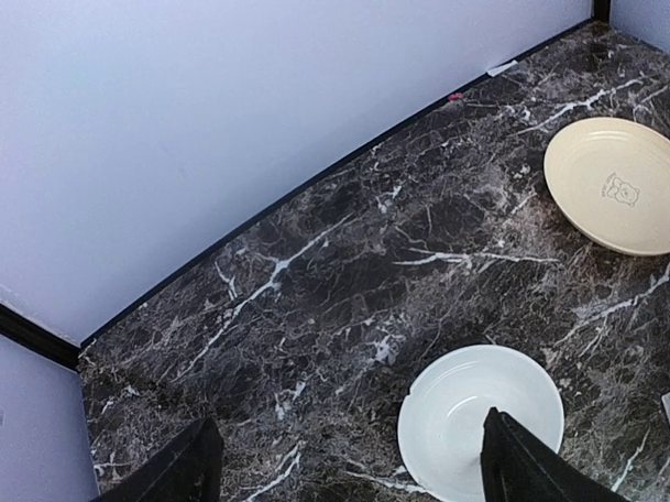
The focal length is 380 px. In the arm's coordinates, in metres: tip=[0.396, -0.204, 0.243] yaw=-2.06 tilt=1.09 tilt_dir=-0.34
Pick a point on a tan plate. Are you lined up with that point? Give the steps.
Tan plate: at (624, 185)
Spot straight below the gripper: (421, 463)
Error right in the image ≈ 0.265 m
Error up in the image ≈ 0.240 m
Image right, in the arm's axes = (cos(yaw), sin(yaw)) = (cos(-2.06), sin(-2.06)) = (-0.470, -0.883)
Image up, in the arm's axes = (-sin(yaw), cos(yaw)) = (0.883, -0.470)
Move = error right * image right + error up * image up = 0.265 * (-0.470, -0.883) + 0.240 * (0.883, -0.470) = (0.087, -0.347) m
Goal = tip + move = (0.396, -0.204) + (0.087, -0.347) = (0.483, -0.551) m
Length of the move = sqrt(0.087^2 + (-0.347)^2) = 0.358 m
Lined up (within 0.02 m)? 0.358 >= 0.02, so no
